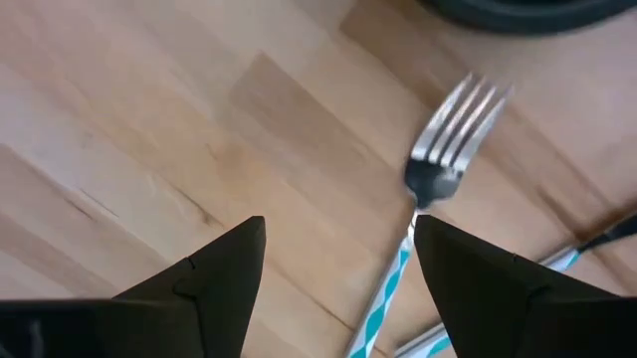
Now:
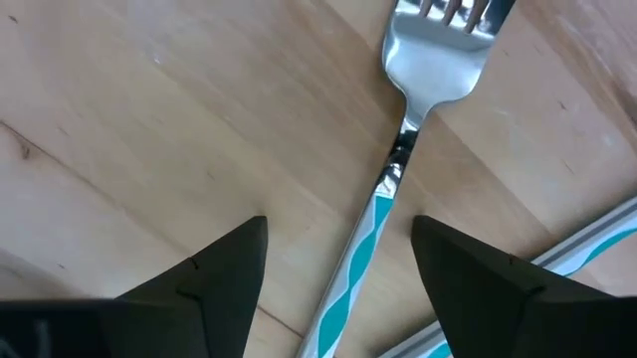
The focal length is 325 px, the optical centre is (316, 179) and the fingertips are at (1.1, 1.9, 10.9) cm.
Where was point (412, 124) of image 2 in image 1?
[421, 210]
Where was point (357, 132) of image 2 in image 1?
[389, 213]
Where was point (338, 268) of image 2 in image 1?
[378, 289]
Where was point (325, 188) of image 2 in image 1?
[370, 241]
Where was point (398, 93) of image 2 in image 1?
[412, 195]
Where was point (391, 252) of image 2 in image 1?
[411, 280]
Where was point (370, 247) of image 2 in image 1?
[397, 277]
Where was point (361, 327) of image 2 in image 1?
[392, 327]
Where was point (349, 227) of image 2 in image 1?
[385, 266]
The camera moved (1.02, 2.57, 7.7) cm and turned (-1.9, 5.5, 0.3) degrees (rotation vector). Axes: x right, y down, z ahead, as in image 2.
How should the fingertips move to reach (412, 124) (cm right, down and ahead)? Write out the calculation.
Match in image 1: (421, 210)
Lens distortion: small
Corrected for the turn = (421, 210) rotated by (1.9, -5.5, -0.3) degrees = (387, 198)
Disparity in y = 198 - 124 = 74 px
Pixels from centre = 198 - 179 = 19 px
Depth = (focal length * move down - pixels from centre * move ahead) / disparity = (325 * 2.57 - 19 * 7.7) / 74 = (835.25 - 146.3) / 74 = 688.95 / 74 = 9.3 cm
Right of the camera = (x - centre x) * depth / focal length = (412 - 316) * 9.3 / 325 = 2.7 cm
Down from the camera = (y - centre y) * depth / focal length = (124 - 179) * 9.3 / 325 = -1.6 cm
From the fingertips = (right, down, depth) - fingertips = (2.7, -1.6, 9.3) - (1.1, 1.9, 10.9) = (1.6, -3.5, -1.6) cm
Would closing now pinch that exact spot? no
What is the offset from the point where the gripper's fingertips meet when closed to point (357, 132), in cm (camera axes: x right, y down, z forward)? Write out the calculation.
Match in image 1: (389, 213)
Lens distortion: small
Corrected for the turn = (389, 213) rotated by (1.9, -5.5, -0.3) degrees = (357, 201)
Disparity in y = 201 - 132 = 69 px
Pixels from centre = 201 - 179 = 22 px
Depth = (focal length * move down - pixels from centre * move ahead) / disparity = (325 * 2.57 - 22 * 7.7) / 69 = (835.25 - 169.4) / 69 = 665.85 / 69 = 9.7 cm
Right of the camera = (x - centre x) * depth / focal length = (357 - 316) * 9.7 / 325 = 1.2 cm
Down from the camera = (y - centre y) * depth / focal length = (132 - 179) * 9.7 / 325 = -1.4 cm
From the fingertips = (right, down, depth) - fingertips = (1.2, -1.4, 9.7) - (1.1, 1.9, 10.9) = (0.1, -3.3, -1.2) cm
Would closing now pinch that exact spot? no
